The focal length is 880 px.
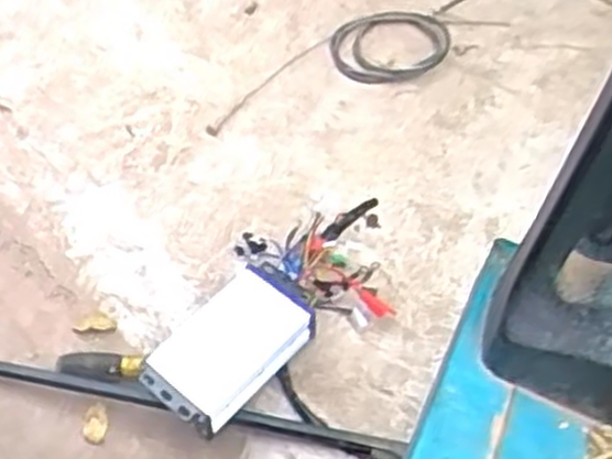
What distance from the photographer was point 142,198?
1019mm

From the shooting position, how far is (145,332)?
3.024 ft

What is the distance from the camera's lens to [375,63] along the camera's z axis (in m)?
1.15

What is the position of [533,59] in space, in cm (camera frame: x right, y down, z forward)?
(28.8, -21.7, 116.9)

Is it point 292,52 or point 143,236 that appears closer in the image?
point 143,236

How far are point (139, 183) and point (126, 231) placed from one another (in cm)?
6.8

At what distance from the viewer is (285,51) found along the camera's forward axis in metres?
1.17

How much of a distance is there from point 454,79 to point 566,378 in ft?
3.12

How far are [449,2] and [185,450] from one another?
2.367 feet

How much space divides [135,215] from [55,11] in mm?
404

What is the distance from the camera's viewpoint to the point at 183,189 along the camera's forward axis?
3.375ft

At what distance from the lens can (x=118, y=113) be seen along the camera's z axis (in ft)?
3.64

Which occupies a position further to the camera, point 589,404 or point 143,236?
point 143,236

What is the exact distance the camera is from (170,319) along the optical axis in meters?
0.92

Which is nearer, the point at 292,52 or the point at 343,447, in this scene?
the point at 343,447

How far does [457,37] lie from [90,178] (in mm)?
520

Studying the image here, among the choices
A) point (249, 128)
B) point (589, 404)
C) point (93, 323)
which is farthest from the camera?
point (249, 128)

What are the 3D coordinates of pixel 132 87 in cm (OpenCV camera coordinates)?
(-22.8, -18.7, 114.4)

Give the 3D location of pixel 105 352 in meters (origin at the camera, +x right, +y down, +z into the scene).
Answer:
(-0.211, 0.130, 0.905)

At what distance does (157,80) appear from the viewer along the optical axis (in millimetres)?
1153

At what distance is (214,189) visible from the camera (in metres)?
1.03

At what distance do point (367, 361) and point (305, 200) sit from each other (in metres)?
0.22

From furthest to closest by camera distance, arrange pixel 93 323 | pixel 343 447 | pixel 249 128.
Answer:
pixel 249 128 → pixel 93 323 → pixel 343 447
